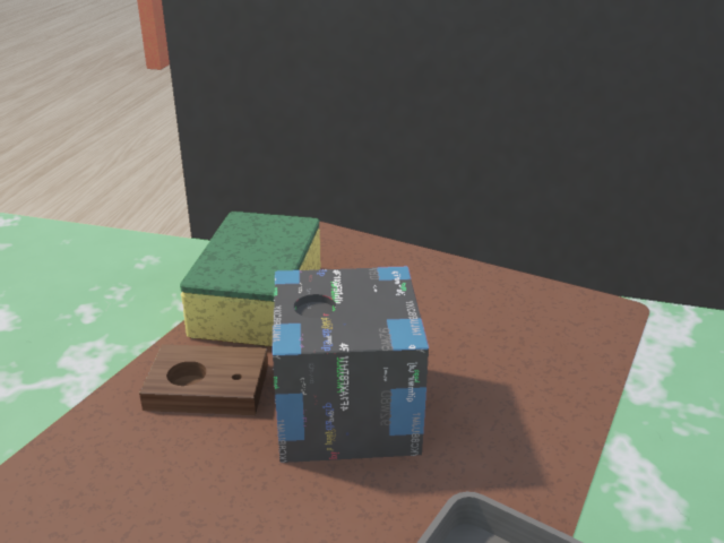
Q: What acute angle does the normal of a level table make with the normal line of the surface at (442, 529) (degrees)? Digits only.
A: 89
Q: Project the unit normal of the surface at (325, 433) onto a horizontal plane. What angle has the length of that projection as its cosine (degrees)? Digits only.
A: 0
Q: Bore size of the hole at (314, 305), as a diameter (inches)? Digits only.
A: 0.8
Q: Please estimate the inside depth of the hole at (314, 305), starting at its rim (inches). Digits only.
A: 0.2
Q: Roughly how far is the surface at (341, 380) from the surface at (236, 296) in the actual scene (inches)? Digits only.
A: 4.5
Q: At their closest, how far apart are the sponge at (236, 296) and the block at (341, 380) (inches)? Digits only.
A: 0.8
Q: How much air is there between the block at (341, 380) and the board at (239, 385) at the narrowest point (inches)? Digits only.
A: 0.3
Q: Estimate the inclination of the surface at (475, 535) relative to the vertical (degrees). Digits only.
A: 90
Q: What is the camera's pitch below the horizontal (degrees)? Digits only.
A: 31
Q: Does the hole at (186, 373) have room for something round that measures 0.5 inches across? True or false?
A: True.
